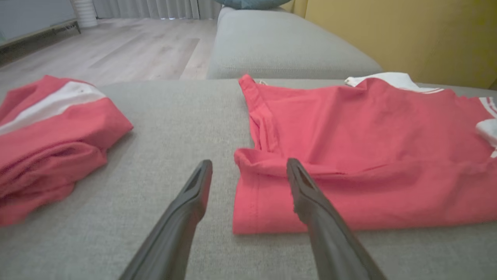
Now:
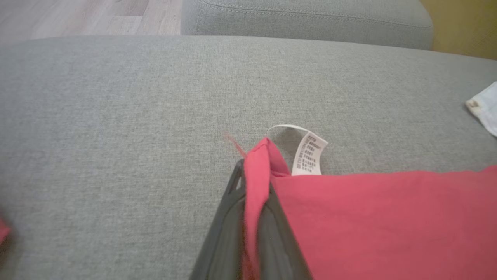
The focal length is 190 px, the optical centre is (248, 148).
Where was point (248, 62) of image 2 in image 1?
hidden
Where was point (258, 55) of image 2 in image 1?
hidden
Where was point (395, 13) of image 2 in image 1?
[348, 64]
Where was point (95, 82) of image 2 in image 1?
[166, 91]
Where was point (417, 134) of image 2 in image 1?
hidden
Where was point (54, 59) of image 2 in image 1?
[143, 84]
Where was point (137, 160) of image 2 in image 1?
[188, 113]
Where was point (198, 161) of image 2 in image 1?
[216, 113]
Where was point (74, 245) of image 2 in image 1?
[161, 134]
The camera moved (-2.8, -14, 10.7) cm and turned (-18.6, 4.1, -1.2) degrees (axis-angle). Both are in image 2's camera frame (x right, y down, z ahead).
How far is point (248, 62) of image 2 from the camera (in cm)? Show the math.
Same point in image 1: hidden, so can't triangulate
Depth by eye: about 18.4 cm
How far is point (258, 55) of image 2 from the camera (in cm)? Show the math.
Same point in image 1: hidden, so can't triangulate
Depth by eye: about 19.2 cm
